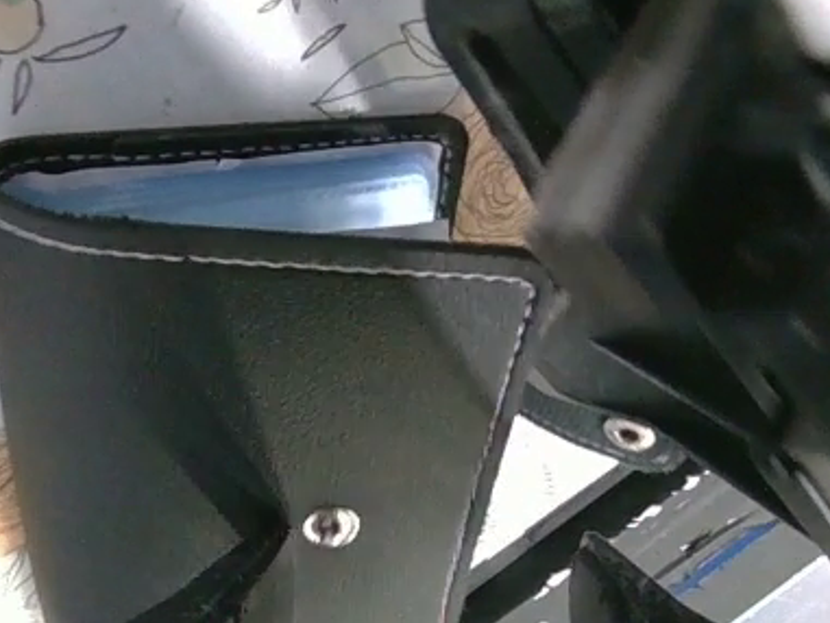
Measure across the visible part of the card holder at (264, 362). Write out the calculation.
Actual size ≈ 7.9 cm
Edges: (8, 433), (517, 406)
Apparent size = √((517 - 8)² + (433 - 406)²) = 510 px
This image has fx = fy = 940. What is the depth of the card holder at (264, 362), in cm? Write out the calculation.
Distance = focal length · actual size / apparent size = 940 · 7.9 / 510 = 14.6 cm
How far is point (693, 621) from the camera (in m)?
0.103
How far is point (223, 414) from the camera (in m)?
0.139
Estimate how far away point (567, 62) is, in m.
0.072
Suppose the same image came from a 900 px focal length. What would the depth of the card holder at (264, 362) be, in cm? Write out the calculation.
Distance = focal length · actual size / apparent size = 900 · 7.9 / 510 = 13.9 cm
